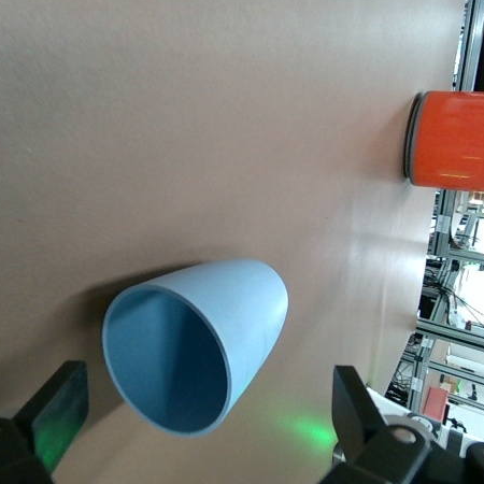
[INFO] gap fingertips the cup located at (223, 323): 1.2 inches.
